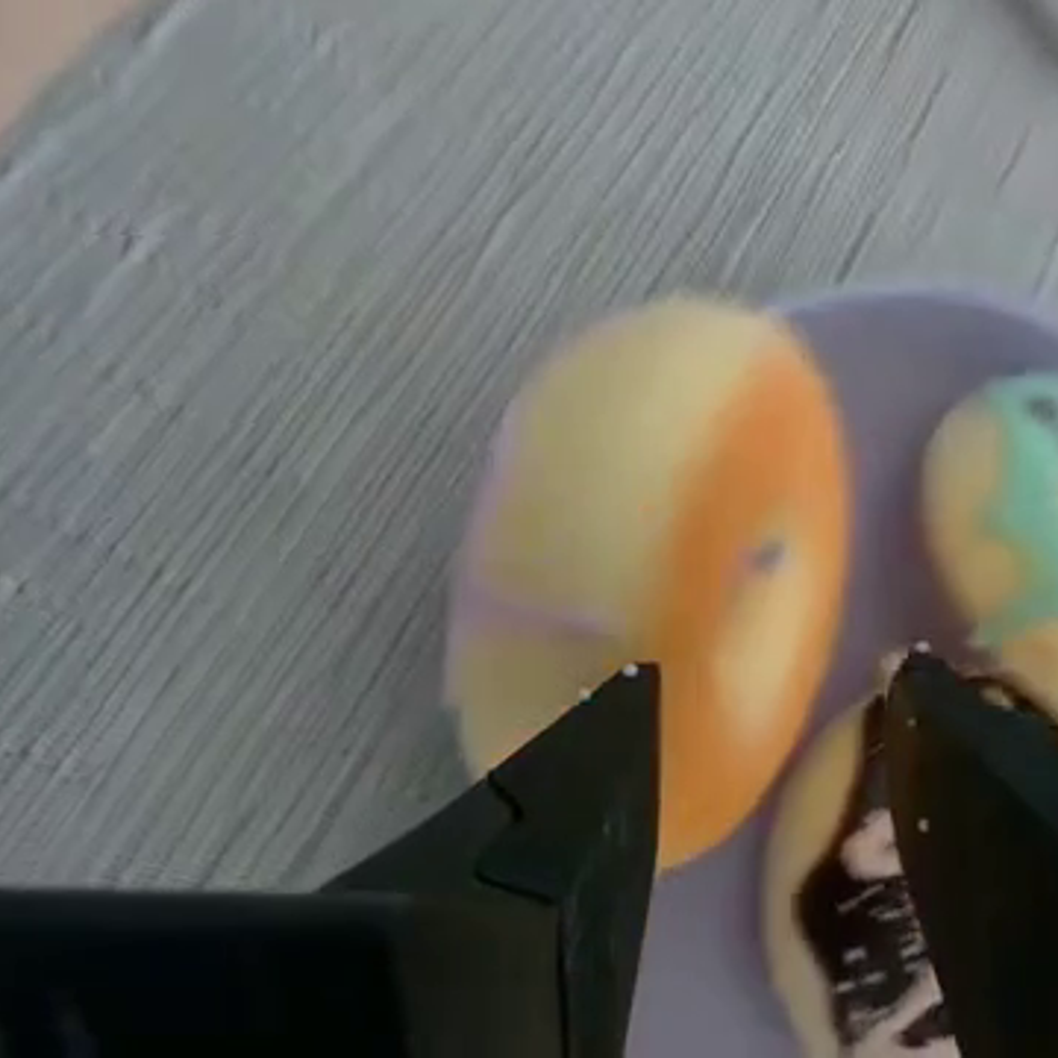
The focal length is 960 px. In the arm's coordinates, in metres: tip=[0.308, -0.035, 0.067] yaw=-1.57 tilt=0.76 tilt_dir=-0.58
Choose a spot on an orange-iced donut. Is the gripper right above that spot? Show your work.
Orange-iced donut: at (665, 574)
Where the gripper would land: (680, 715)
Error right in the picture ~ -0.004 m
Error up in the picture ~ 0.018 m
Picture right, in the arm's axes = (cos(yaw), sin(yaw)) = (cos(-1.57), sin(-1.57)) = (0.001, -1.000)
Picture up, in the arm's axes = (-sin(yaw), cos(yaw)) = (1.000, 0.001)
Move = error right * picture right + error up * picture up = -0.004 * (0.001, -1.000) + 0.018 * (1.000, 0.001) = (0.018, 0.004) m
New position = tip + move = (0.308, -0.035) + (0.018, 0.004) = (0.326, -0.031) m
Length of the move = sqrt(0.018**2 + 0.004**2) = 0.018 m
Lined up (within 0.02 m)? 0.018 < 0.02, so yes
